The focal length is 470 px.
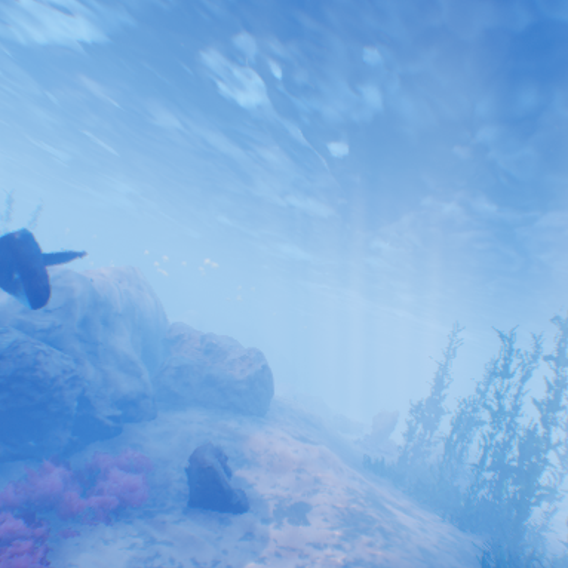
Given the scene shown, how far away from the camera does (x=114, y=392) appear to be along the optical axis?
16.1 m

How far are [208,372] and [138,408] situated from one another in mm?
3775

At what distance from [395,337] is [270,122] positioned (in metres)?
54.2

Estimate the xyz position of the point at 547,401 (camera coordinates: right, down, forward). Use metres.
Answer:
(8.25, 3.69, 14.27)

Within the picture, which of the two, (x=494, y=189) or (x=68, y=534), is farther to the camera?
(x=494, y=189)

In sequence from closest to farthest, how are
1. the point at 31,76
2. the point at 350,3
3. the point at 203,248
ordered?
the point at 350,3, the point at 31,76, the point at 203,248

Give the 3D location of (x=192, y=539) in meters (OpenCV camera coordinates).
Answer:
(-2.26, 6.28, 10.94)

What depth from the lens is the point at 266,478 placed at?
14.2m

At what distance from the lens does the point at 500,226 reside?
73.7 feet

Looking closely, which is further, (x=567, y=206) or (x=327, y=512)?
(x=567, y=206)

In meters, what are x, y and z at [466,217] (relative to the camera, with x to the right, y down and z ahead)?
(8.64, -3.00, 22.88)

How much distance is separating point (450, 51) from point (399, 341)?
63189 millimetres

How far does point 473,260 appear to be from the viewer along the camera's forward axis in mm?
27924

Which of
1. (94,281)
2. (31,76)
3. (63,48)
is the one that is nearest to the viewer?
(94,281)

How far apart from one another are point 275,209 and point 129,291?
12.6 m

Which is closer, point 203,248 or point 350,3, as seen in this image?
point 350,3

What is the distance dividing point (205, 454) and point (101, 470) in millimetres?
3333

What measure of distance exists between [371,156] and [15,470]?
1712cm

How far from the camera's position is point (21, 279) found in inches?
445

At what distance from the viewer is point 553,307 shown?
3100 cm

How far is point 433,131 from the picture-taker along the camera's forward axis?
17.4m

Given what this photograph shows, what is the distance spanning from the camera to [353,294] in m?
49.9

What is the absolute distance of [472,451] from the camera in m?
32.8
